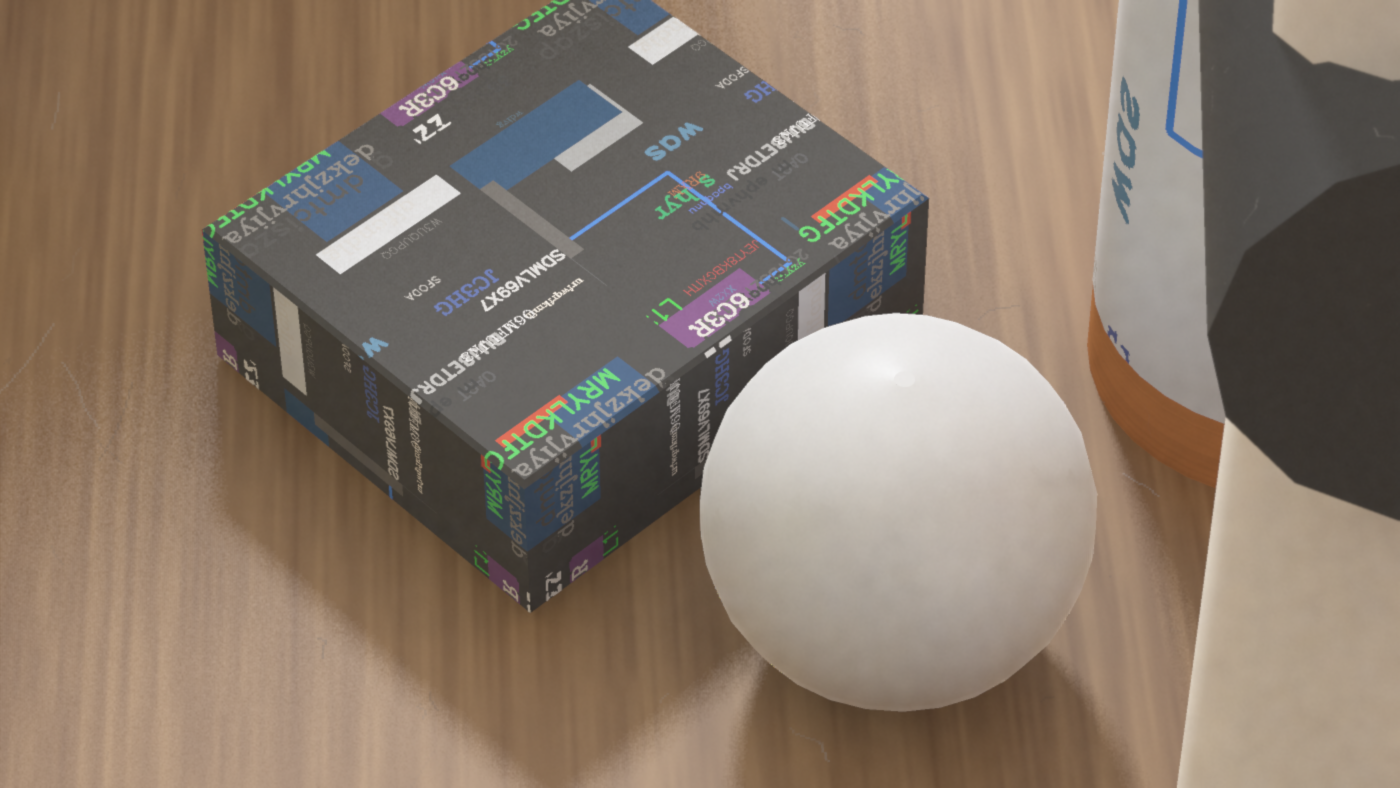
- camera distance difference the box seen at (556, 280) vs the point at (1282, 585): 18.5 cm.
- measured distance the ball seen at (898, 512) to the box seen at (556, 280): 8.2 cm.
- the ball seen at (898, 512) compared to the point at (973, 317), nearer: The ball seen at (898, 512).
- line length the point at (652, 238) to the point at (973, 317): 6.0 cm.
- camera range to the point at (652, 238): 66.0 cm.
